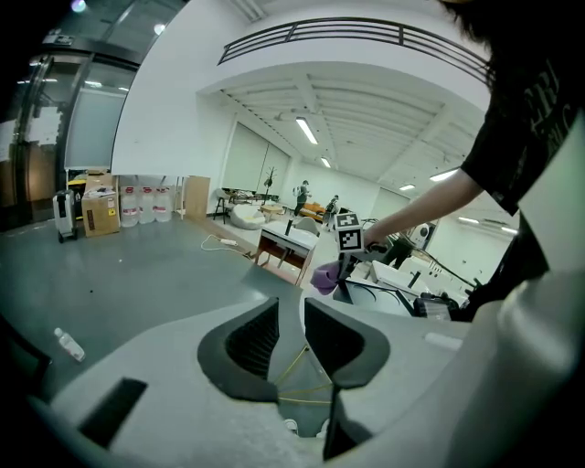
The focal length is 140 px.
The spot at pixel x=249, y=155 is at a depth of 3.80 metres.
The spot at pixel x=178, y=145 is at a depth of 1.87 metres.
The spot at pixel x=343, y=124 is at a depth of 2.45 metres.
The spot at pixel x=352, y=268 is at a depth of 0.36 metres.
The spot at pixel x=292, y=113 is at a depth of 2.42 metres.
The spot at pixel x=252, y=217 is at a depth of 3.54 metres.
